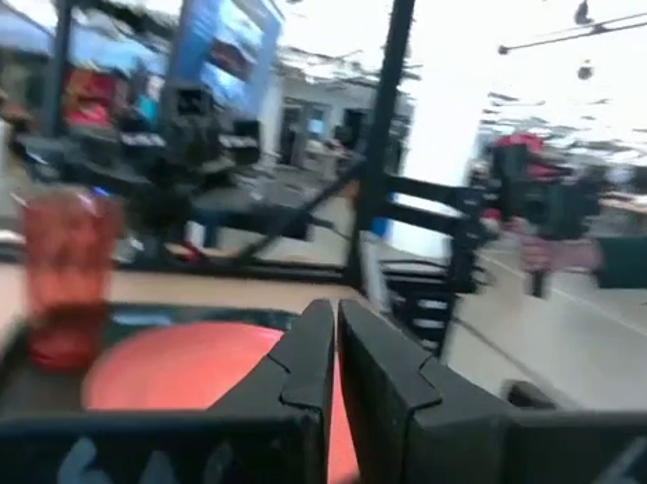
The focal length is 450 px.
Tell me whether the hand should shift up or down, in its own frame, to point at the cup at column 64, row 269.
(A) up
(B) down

(B)

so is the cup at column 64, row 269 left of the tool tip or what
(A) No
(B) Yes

(B)

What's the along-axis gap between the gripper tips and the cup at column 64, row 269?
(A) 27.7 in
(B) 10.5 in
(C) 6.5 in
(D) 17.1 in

(B)

